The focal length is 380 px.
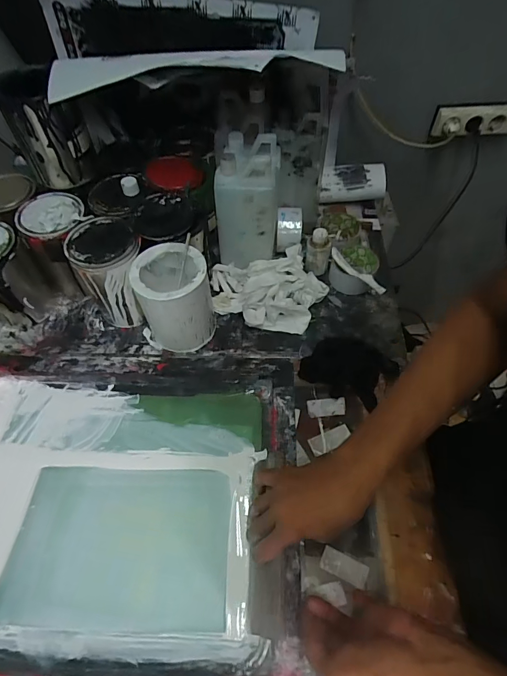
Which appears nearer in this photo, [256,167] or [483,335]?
[483,335]

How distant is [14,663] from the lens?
41.0cm

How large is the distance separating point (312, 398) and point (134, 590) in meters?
0.34

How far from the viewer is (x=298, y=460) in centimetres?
53.8

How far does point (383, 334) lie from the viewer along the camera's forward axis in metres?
0.65

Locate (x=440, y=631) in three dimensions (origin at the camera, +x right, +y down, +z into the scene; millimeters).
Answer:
(156, 246, 318)

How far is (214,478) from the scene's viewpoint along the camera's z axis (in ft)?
1.71

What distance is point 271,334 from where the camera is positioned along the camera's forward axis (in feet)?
2.13

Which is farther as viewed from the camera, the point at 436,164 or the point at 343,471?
the point at 436,164

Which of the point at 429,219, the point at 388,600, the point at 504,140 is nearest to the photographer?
the point at 388,600

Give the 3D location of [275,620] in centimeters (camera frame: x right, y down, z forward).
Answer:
(2.1, 27.7, 37.2)

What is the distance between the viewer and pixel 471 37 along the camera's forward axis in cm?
80.5

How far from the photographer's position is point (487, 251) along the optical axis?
1.22 meters

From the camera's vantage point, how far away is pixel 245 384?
58.6cm

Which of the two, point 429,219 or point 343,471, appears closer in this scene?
point 343,471

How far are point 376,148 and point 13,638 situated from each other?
1028 millimetres

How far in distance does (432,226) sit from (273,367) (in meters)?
0.78

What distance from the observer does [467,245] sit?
1.19 meters

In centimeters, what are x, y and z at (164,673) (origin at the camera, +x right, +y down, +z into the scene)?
(-9.5, 36.0, 40.7)

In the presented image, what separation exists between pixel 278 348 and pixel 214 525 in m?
0.28

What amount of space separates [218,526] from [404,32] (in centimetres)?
102.5

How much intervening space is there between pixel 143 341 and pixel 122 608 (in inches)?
14.61

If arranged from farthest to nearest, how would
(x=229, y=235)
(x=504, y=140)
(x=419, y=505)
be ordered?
(x=504, y=140) > (x=229, y=235) > (x=419, y=505)
